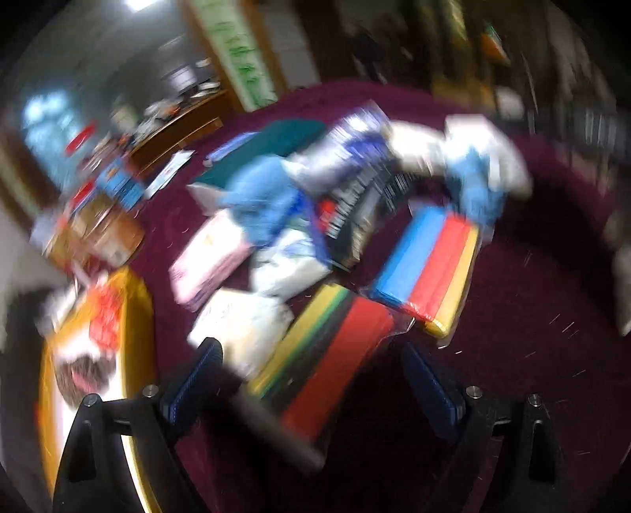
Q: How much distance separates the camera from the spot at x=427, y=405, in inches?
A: Depth: 3.0 in.
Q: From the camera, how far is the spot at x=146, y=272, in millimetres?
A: Close to 252 mm.
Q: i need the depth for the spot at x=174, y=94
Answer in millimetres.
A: Looks like 824 mm.
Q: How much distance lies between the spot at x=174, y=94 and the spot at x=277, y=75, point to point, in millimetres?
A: Close to 548 mm.
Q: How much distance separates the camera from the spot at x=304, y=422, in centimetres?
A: About 11.8 cm from the camera.
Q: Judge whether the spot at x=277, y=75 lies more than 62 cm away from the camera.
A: Yes.
